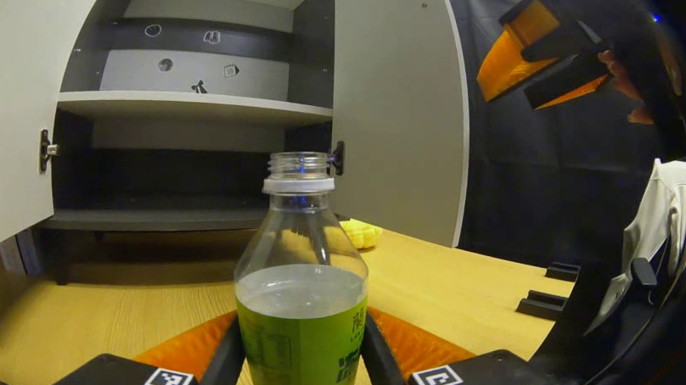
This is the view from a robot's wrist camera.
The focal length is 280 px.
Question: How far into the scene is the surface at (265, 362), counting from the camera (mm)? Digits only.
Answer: 98

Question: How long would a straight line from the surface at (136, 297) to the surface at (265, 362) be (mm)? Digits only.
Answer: 155

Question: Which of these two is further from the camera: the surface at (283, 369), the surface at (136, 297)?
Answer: surface at (136, 297)

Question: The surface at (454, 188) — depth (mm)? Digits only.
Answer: 158

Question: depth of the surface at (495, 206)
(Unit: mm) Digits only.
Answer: 589

